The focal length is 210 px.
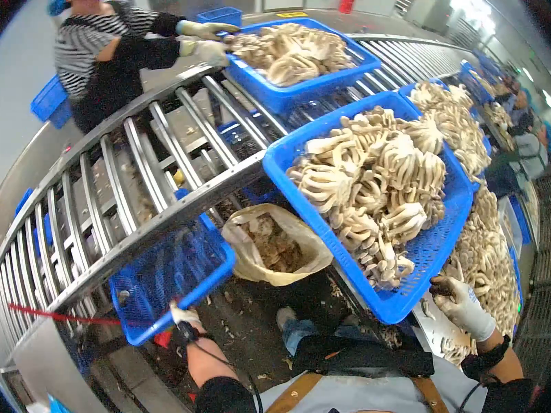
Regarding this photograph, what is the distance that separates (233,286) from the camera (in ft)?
4.041

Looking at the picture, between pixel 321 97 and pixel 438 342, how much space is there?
3.486 ft

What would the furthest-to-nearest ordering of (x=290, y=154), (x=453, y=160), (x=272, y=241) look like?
(x=272, y=241)
(x=453, y=160)
(x=290, y=154)

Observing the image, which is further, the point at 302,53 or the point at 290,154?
the point at 302,53

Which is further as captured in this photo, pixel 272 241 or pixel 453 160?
pixel 272 241

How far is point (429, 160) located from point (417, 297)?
34.3 centimetres

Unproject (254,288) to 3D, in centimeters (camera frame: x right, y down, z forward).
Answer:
(-13.0, 51.1, 124.4)

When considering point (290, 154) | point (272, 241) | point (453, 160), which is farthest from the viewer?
point (272, 241)

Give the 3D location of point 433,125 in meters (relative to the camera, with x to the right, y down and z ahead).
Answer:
(0.482, -0.252, 0.479)

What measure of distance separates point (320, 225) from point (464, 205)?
0.587 meters

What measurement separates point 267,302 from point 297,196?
102.2cm

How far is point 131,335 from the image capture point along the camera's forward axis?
555 millimetres

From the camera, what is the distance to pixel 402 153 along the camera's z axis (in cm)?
44.8

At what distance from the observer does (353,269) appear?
1.231 feet

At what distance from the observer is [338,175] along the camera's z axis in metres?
0.452

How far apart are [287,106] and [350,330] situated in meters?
1.268

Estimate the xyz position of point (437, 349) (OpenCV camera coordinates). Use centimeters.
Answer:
(62.0, 53.3, 47.9)

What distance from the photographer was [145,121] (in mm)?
992

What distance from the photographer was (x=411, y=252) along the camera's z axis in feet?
1.804

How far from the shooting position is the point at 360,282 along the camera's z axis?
371mm

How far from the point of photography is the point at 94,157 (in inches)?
26.81

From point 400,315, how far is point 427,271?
0.141 meters
